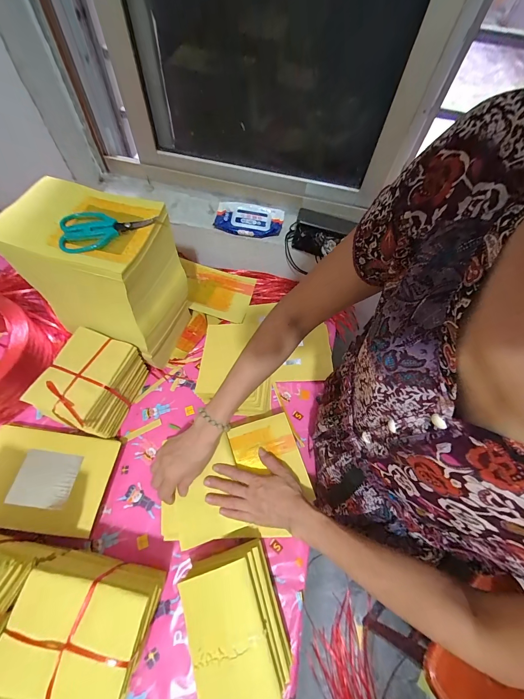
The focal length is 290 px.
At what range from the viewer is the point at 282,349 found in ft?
1.43

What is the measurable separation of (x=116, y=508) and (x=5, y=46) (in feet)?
2.93

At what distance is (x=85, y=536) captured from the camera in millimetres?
495

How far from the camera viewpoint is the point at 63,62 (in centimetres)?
69.3

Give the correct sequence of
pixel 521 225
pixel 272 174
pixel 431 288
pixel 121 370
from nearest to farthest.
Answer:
pixel 521 225 → pixel 431 288 → pixel 121 370 → pixel 272 174

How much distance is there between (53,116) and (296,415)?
0.89 m

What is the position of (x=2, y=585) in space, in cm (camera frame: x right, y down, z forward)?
(-30.5, 27.8, 33.9)

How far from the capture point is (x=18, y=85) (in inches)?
24.04

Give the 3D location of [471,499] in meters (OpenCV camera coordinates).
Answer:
(0.153, 0.110, 0.211)

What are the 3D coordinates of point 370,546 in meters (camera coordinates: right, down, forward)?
(0.133, 0.241, 0.353)

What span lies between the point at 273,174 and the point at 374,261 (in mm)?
497

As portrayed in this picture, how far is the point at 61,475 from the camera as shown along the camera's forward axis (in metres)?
0.53

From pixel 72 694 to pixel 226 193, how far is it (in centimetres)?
91.8

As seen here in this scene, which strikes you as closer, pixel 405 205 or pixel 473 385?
pixel 473 385

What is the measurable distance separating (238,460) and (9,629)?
355mm

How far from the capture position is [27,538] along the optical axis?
48.7cm

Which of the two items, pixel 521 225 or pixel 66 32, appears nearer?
pixel 521 225

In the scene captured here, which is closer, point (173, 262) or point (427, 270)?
point (427, 270)

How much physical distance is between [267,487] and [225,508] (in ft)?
0.27

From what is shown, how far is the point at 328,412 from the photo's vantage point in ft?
1.65

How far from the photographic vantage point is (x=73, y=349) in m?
0.55

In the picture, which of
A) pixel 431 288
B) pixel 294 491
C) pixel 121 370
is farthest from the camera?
pixel 121 370

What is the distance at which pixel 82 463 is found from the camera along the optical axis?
0.54 metres
